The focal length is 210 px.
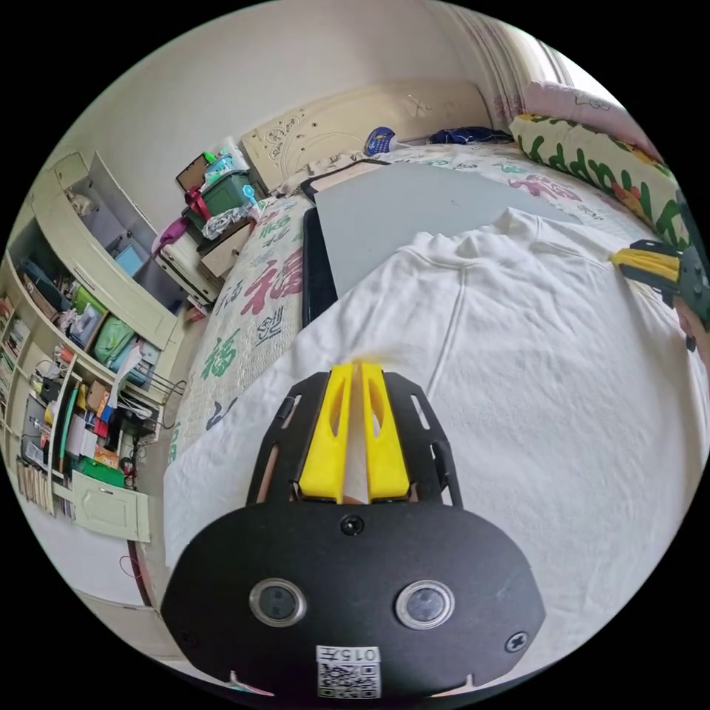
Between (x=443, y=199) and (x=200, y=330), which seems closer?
(x=443, y=199)

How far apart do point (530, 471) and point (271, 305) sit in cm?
51.0

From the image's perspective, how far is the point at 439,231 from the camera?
0.328 metres

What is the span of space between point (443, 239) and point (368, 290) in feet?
0.531

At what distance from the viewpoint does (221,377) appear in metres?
0.379

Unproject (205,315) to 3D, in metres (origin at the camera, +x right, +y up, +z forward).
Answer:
(-1.845, 0.562, 2.070)

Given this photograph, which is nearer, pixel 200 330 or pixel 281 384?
pixel 281 384

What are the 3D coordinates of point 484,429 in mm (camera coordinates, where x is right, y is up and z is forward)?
(110, -59, 158)

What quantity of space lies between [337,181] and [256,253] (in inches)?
29.46

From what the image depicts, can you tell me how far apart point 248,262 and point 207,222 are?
1.349 m

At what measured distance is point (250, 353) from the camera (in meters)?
0.375

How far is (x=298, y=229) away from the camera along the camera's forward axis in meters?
0.668

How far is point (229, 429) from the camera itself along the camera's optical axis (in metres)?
0.297

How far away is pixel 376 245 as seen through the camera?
371 millimetres

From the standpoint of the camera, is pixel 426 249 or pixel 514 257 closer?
pixel 514 257

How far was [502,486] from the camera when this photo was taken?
0.128 m

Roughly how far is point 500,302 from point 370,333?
16.8 centimetres

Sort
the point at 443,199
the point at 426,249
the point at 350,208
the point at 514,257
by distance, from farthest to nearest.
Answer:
the point at 350,208 > the point at 443,199 > the point at 426,249 > the point at 514,257

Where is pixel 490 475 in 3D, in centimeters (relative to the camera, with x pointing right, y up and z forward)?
(10.9, -9.3, 13.6)

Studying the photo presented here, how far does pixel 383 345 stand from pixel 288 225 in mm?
851

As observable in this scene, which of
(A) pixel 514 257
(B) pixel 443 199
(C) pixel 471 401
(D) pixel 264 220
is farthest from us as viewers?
(D) pixel 264 220

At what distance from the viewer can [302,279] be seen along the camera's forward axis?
0.424 meters

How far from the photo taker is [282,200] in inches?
48.05
